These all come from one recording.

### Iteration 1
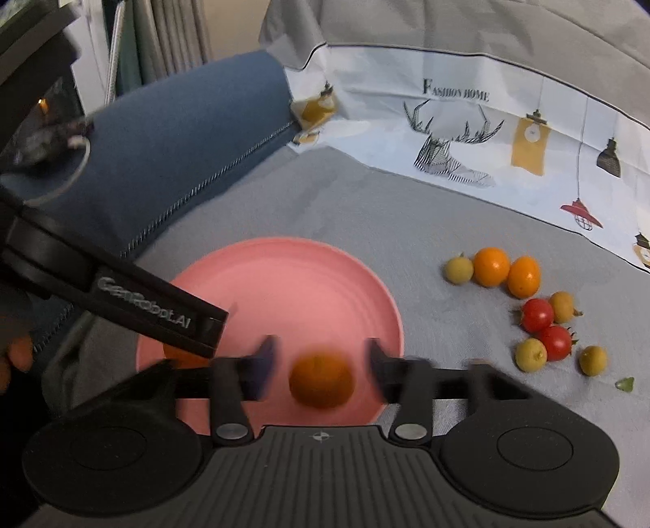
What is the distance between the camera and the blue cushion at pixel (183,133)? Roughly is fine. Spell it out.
Thirty centimetres

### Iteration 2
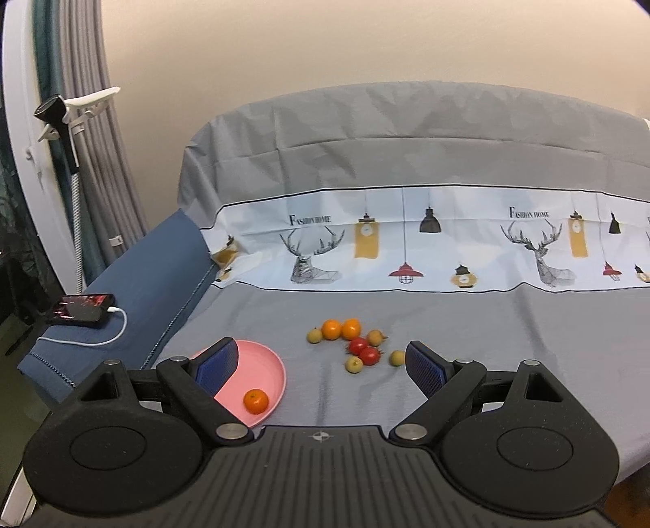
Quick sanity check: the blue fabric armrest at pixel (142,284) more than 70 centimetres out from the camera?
No
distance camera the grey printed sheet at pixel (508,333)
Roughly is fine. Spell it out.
Forty-eight centimetres
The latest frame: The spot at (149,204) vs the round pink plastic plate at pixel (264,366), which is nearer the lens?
The round pink plastic plate at pixel (264,366)
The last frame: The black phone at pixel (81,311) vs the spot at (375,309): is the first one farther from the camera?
No

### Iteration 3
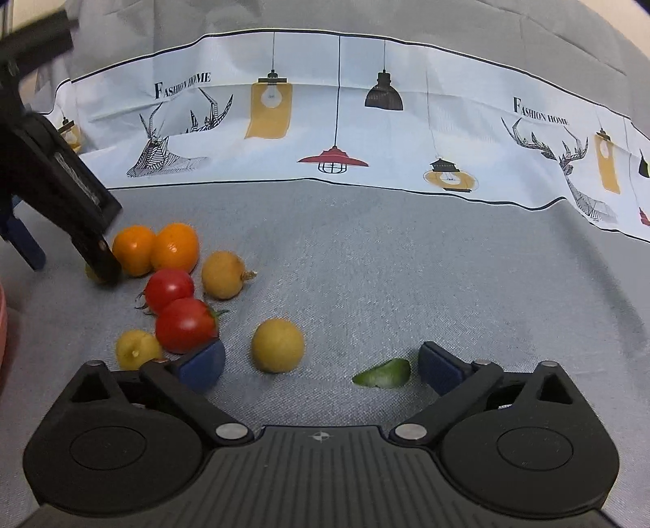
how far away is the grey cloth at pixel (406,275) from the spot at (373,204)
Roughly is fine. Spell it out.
Nine centimetres
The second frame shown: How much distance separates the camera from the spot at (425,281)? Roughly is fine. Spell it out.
Sixty-six centimetres
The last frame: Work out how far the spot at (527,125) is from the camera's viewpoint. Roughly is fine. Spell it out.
Thirty-eight centimetres
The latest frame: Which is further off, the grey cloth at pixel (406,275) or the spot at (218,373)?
The grey cloth at pixel (406,275)
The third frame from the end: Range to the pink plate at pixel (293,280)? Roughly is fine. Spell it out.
Twenty-six centimetres
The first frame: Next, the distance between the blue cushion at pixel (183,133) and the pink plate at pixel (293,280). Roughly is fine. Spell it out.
Twenty-one centimetres
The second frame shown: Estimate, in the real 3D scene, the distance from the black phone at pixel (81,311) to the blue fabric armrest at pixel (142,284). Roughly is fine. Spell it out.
Fifteen centimetres
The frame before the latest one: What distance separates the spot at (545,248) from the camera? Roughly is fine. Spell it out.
Sixty-three centimetres
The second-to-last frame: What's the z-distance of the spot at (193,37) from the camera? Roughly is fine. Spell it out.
Seventy-two centimetres
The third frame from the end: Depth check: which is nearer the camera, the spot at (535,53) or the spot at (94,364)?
The spot at (94,364)
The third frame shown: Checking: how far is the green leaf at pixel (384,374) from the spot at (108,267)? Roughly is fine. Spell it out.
Eighteen centimetres
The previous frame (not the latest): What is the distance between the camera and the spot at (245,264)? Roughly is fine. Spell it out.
Eighty centimetres
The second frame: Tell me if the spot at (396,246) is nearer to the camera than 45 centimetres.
No
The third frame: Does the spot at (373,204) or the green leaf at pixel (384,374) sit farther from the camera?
The spot at (373,204)
